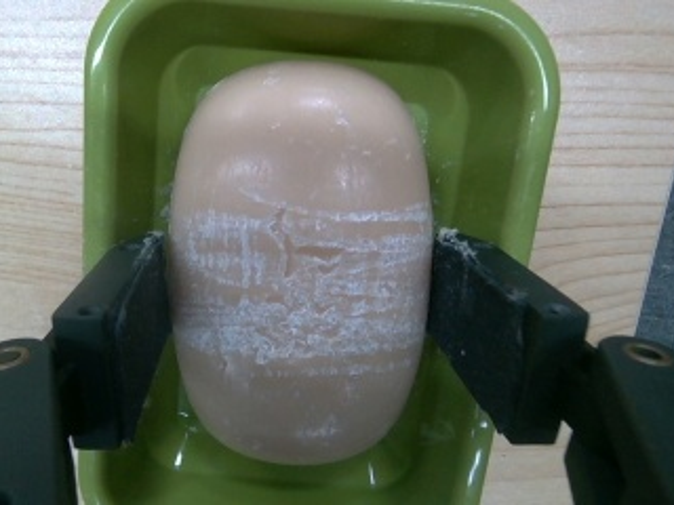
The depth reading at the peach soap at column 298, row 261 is 79mm.
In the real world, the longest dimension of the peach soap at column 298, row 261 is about 74mm.
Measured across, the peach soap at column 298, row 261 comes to 48mm.
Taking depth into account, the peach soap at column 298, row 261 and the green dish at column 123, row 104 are 48mm apart.
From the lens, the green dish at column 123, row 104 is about 92mm away.
